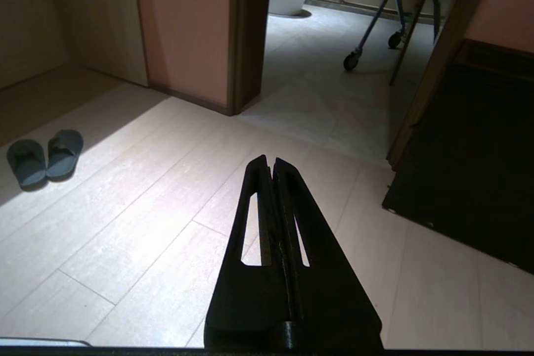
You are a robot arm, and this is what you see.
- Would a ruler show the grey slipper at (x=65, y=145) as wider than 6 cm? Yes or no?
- yes
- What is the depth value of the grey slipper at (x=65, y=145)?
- 114.4 cm
